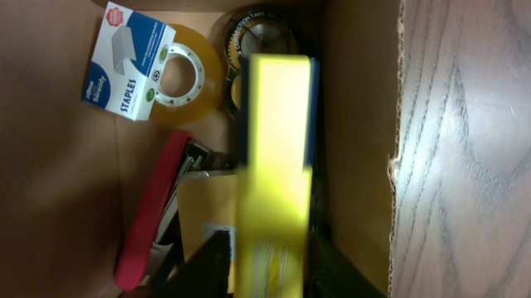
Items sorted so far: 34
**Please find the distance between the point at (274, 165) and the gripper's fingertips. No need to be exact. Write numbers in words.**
four centimetres

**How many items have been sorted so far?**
34 items

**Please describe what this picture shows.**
The picture shows a cardboard box on a wood-grain surface, holding a small box of staples, rolls of tape, a red-handled item and other objects, with a blurred yellow object in the foreground.

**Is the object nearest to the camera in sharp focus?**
No, it is blurred.

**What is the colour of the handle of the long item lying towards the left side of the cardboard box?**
The handle is red.

